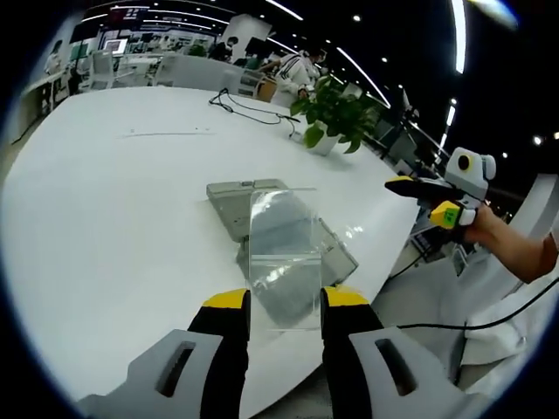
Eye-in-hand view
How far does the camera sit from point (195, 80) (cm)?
80.7
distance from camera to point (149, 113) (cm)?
41.8
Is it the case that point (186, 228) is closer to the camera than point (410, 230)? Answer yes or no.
yes
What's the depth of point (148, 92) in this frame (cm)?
55.2
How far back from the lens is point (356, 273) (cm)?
33.0
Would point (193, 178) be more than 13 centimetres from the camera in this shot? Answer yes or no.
yes
